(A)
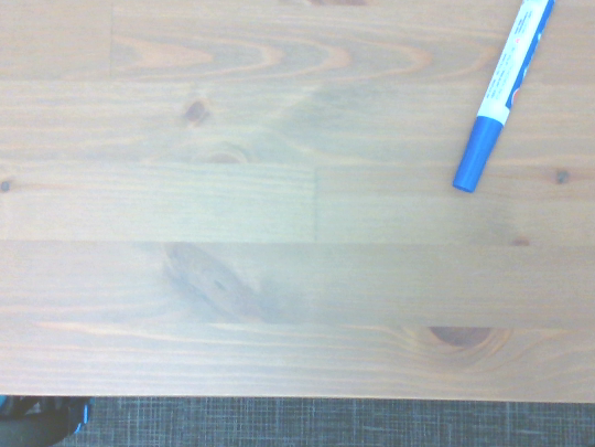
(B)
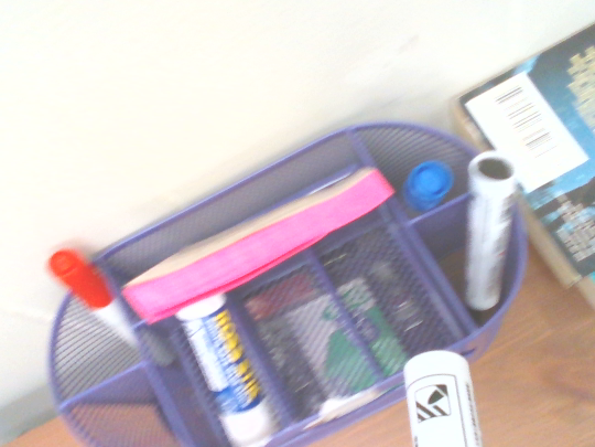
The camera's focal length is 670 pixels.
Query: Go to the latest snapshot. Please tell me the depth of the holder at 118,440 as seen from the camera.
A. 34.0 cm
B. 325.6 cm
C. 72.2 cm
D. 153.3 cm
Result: A. 34.0 cm
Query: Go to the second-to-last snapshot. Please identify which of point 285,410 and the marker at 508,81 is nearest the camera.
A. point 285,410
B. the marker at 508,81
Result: B. the marker at 508,81
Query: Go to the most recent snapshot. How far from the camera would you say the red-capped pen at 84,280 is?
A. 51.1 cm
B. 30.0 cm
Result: B. 30.0 cm
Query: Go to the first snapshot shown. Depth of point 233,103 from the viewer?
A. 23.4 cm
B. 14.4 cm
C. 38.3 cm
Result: C. 38.3 cm
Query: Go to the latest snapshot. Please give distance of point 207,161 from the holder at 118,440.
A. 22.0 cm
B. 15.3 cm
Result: B. 15.3 cm
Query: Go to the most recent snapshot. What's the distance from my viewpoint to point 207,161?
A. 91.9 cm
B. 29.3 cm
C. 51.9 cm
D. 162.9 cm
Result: B. 29.3 cm
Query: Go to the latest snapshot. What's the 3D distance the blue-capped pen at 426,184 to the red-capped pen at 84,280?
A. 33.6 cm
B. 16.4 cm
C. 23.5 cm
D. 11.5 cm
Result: B. 16.4 cm
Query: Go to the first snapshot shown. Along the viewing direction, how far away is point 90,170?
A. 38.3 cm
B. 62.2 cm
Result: A. 38.3 cm
